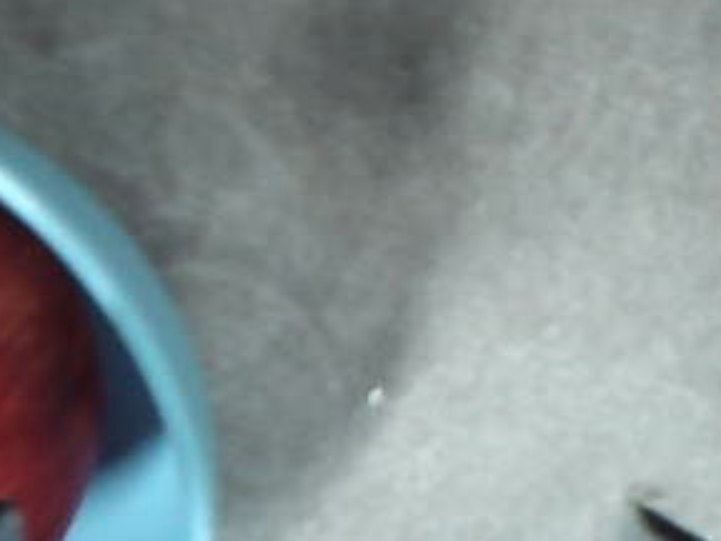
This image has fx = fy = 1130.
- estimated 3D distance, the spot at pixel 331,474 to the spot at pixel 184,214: 2.1 inches
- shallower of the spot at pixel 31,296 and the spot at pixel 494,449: The spot at pixel 31,296
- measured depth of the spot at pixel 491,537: 7.8 inches
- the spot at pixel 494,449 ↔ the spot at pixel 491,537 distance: 0.7 inches
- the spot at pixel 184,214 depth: 7.4 inches
